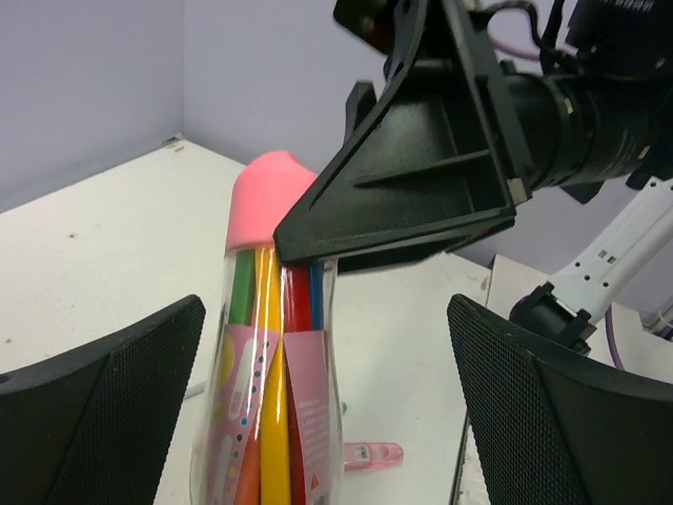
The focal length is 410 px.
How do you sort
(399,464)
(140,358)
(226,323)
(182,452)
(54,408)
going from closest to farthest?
(54,408)
(140,358)
(226,323)
(182,452)
(399,464)

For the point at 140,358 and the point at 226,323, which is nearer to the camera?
the point at 140,358

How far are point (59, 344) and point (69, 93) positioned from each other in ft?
1.393

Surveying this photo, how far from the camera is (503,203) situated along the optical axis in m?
0.136

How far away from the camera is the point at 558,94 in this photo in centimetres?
18.0

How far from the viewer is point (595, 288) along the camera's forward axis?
1.424ft

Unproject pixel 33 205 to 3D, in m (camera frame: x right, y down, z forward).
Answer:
(-0.469, -0.076, 0.614)

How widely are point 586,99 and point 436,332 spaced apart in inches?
17.83

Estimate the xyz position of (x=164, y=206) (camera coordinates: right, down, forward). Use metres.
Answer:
(-0.299, -0.082, 0.684)

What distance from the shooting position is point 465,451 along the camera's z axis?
1.489ft

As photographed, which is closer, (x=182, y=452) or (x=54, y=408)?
(x=54, y=408)

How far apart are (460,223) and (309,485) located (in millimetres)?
93

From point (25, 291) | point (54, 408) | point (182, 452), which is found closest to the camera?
point (54, 408)

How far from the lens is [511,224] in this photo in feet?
0.459

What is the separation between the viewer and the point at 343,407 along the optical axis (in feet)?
1.521

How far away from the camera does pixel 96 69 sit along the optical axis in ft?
2.191

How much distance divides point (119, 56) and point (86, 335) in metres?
0.500

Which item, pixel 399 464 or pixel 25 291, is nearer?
pixel 399 464

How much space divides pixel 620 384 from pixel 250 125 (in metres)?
0.873

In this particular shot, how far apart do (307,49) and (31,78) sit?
429mm

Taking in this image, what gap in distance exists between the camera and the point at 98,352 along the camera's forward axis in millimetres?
92

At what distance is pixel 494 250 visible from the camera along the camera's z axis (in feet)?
2.587

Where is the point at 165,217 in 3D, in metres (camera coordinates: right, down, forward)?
(-0.289, -0.062, 0.665)
